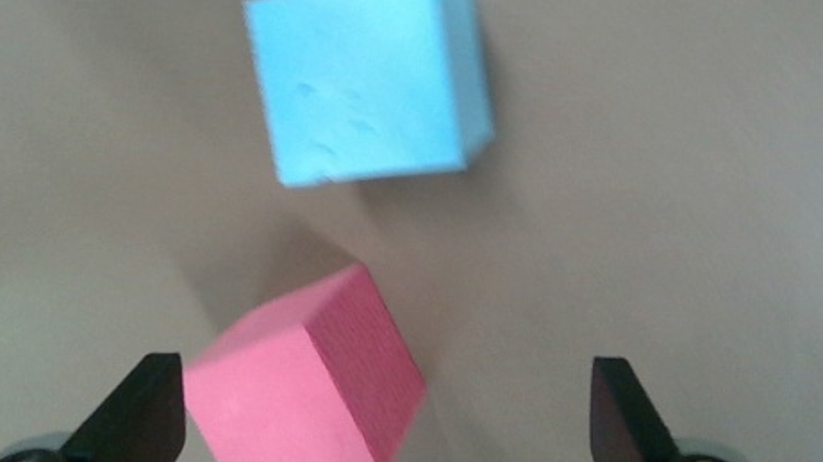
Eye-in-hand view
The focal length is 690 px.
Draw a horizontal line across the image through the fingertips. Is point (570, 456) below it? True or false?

True.

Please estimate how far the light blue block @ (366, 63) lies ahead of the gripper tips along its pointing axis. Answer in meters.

About 0.050 m, forward only.

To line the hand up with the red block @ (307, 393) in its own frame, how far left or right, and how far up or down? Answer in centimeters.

It's 3.1 cm left and 3.2 cm down.

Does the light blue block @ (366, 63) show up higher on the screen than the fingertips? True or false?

True.

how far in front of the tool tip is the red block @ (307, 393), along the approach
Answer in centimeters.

That'd be 6.7 cm.

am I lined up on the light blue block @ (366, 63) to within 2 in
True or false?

false

